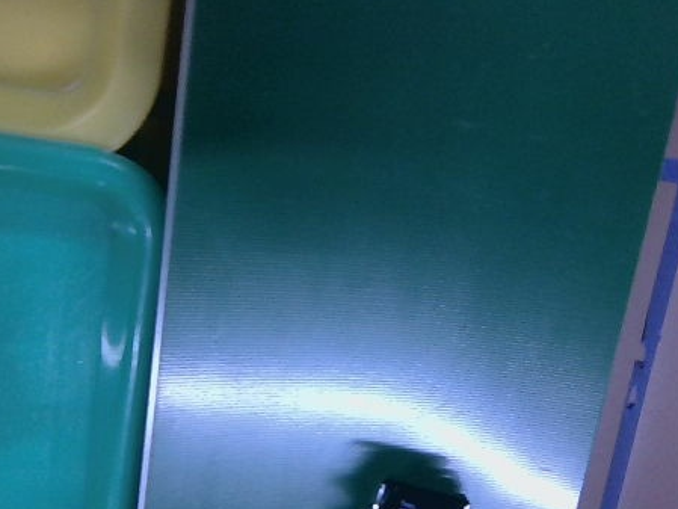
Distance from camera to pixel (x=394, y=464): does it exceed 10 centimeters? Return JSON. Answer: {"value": true}
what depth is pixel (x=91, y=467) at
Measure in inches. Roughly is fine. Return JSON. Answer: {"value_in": 11}
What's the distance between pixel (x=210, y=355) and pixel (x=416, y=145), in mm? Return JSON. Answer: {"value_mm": 85}
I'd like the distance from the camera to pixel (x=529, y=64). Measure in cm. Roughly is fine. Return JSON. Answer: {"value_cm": 21}
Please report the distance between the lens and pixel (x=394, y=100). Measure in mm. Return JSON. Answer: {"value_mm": 201}
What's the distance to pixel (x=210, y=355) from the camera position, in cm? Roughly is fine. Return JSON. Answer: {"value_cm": 20}
